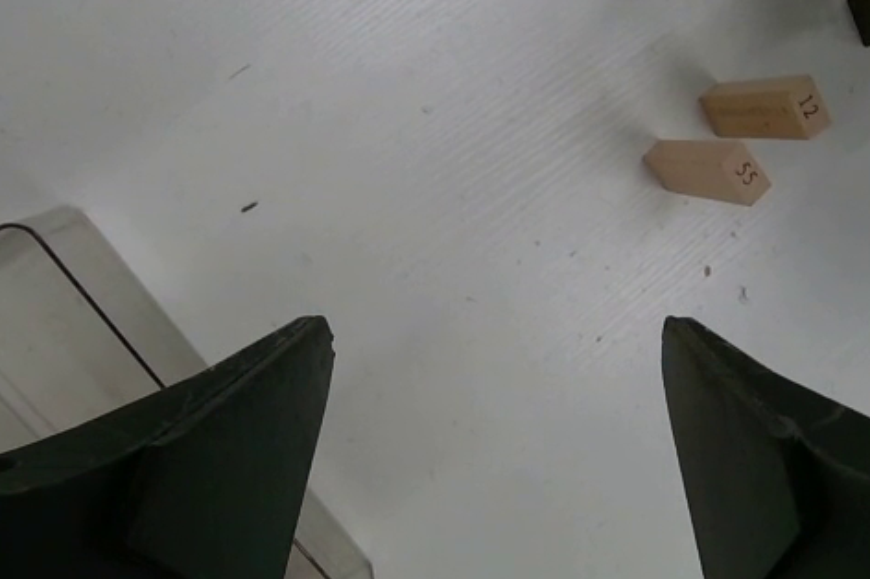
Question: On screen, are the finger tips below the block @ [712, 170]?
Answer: yes

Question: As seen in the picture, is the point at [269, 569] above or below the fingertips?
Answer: below

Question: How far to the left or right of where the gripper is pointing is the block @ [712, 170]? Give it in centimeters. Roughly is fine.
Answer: right: 9

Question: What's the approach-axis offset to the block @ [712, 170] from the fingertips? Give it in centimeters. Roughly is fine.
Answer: 14

